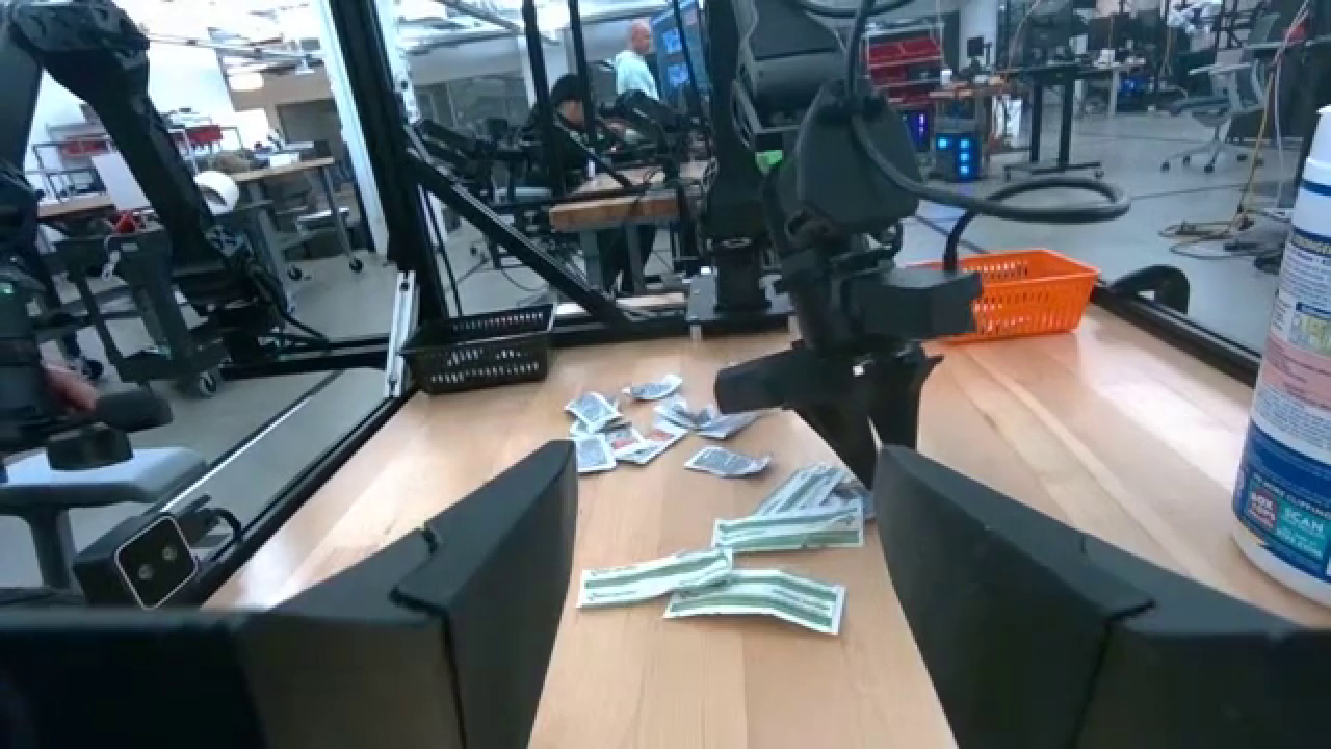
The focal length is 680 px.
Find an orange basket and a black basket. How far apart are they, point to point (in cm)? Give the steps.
Orange basket: at (1032, 300), depth ≈ 62.8 cm
Black basket: at (468, 352), depth ≈ 67.7 cm
Gap across the image ≈ 54.1 cm
Depth gap = 67.7 - 62.8 = 4.9 cm
Total distance = √(gap across the image² + depth gap²) = √(54.1² + 4.9²) = 54.3 cm
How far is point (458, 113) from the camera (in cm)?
460.8
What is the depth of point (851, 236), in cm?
35.4
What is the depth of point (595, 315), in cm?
79.0
